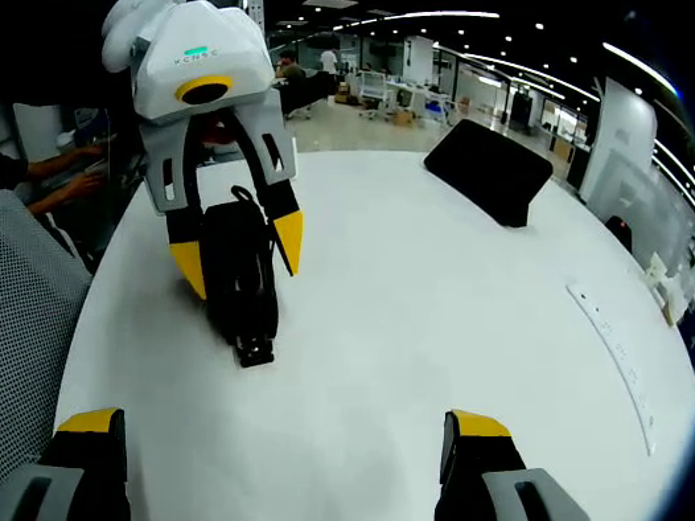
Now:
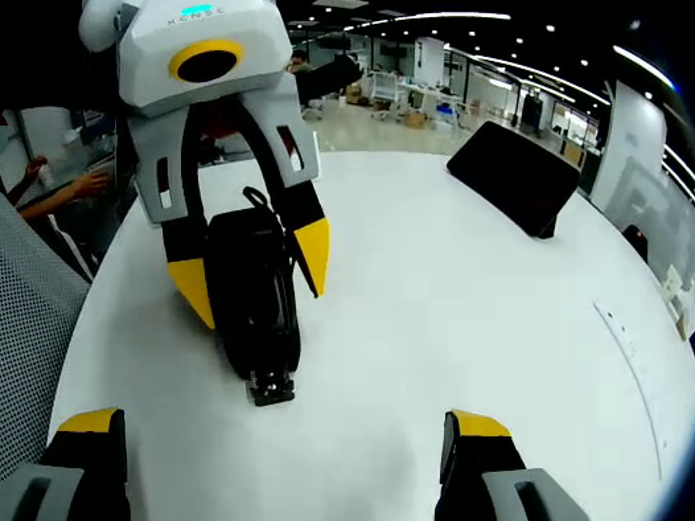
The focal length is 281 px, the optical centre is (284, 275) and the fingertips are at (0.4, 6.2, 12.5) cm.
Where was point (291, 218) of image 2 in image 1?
[271, 210]
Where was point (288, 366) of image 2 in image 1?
[268, 333]
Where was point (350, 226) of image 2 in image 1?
[329, 219]
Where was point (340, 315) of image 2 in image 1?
[316, 297]
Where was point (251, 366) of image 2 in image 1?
[237, 332]
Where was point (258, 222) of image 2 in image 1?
[244, 212]
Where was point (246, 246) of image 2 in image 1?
[234, 230]
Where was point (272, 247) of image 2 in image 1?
[256, 232]
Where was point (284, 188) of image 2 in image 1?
[267, 185]
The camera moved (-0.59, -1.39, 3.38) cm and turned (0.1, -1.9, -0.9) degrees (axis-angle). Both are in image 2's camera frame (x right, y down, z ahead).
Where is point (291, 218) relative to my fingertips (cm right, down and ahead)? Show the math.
In image 1: (271, 210)
Lens distortion: small
Corrected for the turn = (271, 210) rotated by (-0.1, 1.9, 0.9) degrees = (281, 210)
Shift in x = 281 - 291 = -10 px
Pixels from centre = 281 - 284 = -3 px
Depth = (focal length × move right - pixels from centre × move ahead) / shift = (281 × (-0.59) - (-3) × 3.38) / (-10) = (-165.79 - (-10.14)) / (-10) = -155.65 / (-10) = 15.6 cm
Right of the camera = (x - centre x) × depth / focal length = (291 - 284) × 15.6 / 281 = 0.4 cm
Down from the camera = (y - centre y) × depth / focal length = (218 - 275) × 15.6 / 281 = -3.2 cm
Offset = (right, down, depth) - fingertips = (0.4, -3.2, 15.6) - (0.4, 6.2, 12.5) = (0.0, -9.4, 3.1) cm
Between the fingers? no
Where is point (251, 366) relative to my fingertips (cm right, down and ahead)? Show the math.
In image 1: (237, 332)
Lens distortion: too large to triangulate
Estimated depth ≈ 15.5 cm
Right of the camera ≈ -1.9 cm
Down from the camera ≈ 5.2 cm
Offset = (right, down, depth) - fingertips = (-1.9, 5.2, 15.5) - (0.4, 6.2, 12.5) = (-2.3, -1.0, 3.0) cm
Between the fingers? no
